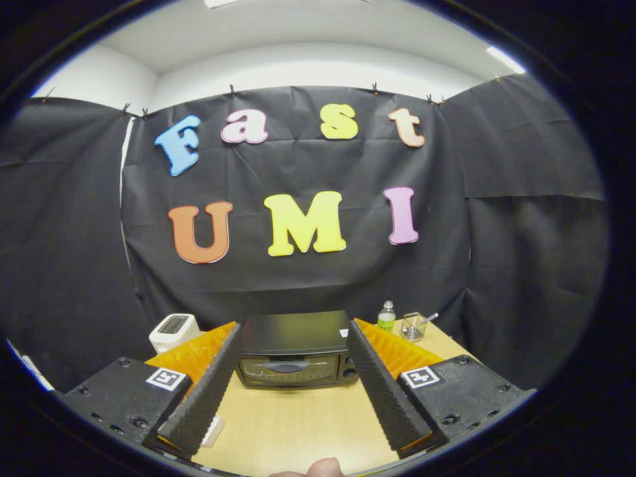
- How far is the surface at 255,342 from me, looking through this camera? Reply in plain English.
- 48.1 cm or so.
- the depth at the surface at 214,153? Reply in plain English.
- Its depth is about 84.9 cm.
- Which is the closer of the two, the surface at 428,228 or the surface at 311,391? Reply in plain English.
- That would be the surface at 311,391.
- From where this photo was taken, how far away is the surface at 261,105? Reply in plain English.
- Maybe 87.6 cm.
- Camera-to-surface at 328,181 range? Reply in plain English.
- Roughly 93.8 cm from the viewpoint.
